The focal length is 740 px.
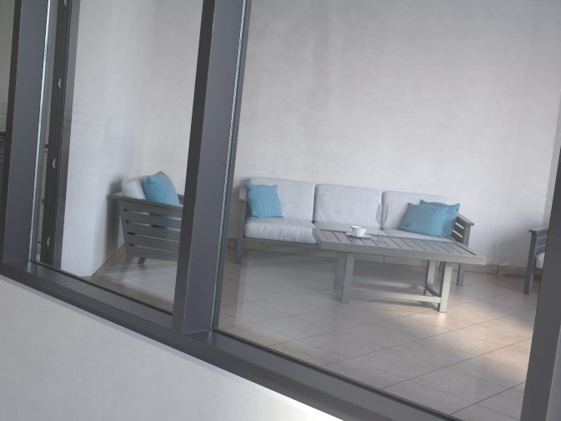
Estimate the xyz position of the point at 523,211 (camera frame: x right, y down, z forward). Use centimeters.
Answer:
(60, 0, 182)

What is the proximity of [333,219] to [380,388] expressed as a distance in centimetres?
51

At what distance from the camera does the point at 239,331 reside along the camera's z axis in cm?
248

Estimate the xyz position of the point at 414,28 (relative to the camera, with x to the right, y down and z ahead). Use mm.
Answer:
(368, -498, 2029)

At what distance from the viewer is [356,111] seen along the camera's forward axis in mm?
2160

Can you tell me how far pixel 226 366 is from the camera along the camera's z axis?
2344mm

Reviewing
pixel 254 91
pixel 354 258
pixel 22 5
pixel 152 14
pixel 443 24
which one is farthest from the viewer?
pixel 22 5

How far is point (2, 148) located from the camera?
3553 mm

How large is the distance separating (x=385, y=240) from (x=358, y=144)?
293 mm

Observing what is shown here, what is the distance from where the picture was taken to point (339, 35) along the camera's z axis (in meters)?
2.20

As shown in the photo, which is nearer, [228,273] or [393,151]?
[393,151]

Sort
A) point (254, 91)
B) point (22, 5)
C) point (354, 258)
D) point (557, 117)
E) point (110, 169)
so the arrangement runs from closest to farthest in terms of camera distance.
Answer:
point (557, 117), point (354, 258), point (254, 91), point (110, 169), point (22, 5)

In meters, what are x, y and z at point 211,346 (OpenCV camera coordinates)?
(-0.22, 0.44, 2.39)

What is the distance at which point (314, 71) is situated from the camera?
2.26 m

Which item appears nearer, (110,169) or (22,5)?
(110,169)

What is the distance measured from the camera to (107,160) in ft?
9.77

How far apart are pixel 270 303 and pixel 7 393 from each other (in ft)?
4.87

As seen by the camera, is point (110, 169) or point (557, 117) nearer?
point (557, 117)

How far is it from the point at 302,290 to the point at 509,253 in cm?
69

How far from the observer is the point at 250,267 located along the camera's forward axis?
8.02 feet

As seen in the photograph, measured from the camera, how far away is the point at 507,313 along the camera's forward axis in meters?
1.85

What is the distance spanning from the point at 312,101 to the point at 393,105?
0.98 feet

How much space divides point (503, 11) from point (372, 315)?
0.89 meters
